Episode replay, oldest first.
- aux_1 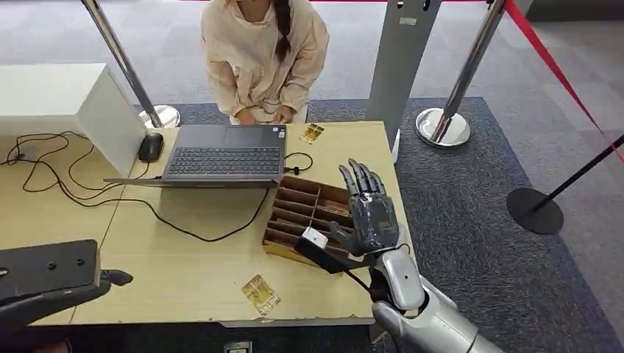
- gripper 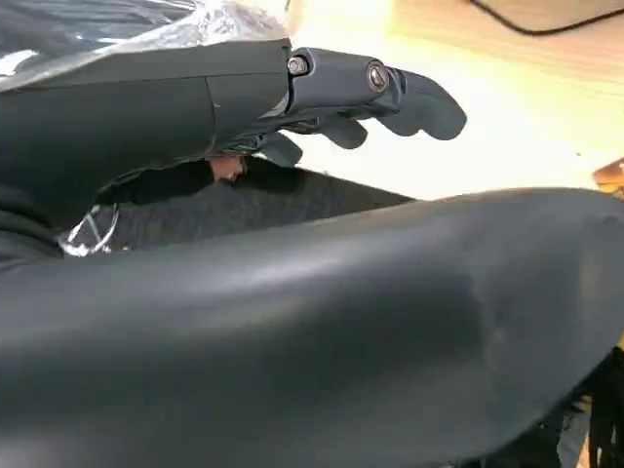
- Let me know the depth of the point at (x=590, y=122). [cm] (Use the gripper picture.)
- It's roughly 36.0 cm from the lens.
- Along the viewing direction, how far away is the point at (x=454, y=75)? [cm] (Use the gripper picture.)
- I'd estimate 41.6 cm.
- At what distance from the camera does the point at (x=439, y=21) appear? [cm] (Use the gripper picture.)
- Roughly 42.7 cm.
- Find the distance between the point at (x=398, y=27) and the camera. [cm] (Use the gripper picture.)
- Maybe 44.6 cm.
